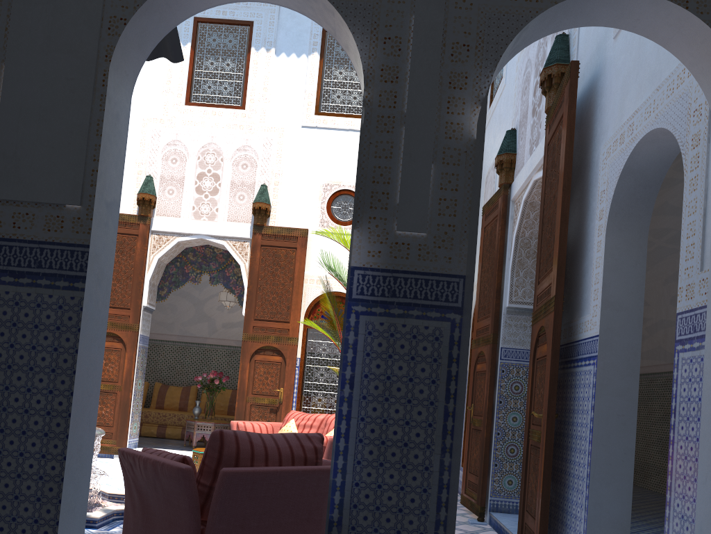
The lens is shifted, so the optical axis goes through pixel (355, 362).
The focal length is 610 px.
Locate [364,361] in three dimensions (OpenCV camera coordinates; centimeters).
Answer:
(3, 0, 164)

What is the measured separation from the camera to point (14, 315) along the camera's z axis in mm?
1663

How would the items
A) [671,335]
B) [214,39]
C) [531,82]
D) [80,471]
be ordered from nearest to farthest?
[80,471], [531,82], [671,335], [214,39]

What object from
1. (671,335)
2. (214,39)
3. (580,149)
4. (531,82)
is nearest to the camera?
(580,149)

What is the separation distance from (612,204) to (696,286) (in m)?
0.87

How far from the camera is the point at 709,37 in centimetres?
154

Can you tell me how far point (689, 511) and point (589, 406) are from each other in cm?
90

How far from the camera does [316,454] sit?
256 cm

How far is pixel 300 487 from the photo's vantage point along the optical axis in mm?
2430

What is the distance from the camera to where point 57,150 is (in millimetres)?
1680

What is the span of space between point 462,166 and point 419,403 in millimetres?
657

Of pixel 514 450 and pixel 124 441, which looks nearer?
pixel 514 450

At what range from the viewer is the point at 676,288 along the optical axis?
21.7 feet

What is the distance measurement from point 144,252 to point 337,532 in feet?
17.7

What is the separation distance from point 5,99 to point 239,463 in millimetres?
1375

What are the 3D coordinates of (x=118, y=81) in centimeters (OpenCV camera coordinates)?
(-62, -74, 160)

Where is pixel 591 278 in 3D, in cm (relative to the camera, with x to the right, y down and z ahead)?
(107, -38, 274)

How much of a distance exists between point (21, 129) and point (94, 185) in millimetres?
259

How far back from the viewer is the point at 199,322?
28.4 ft

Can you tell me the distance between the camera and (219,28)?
24.9 feet

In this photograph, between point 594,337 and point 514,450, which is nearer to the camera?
point 594,337

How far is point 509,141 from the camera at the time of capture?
4.58 meters

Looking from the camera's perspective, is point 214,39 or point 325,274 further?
point 214,39
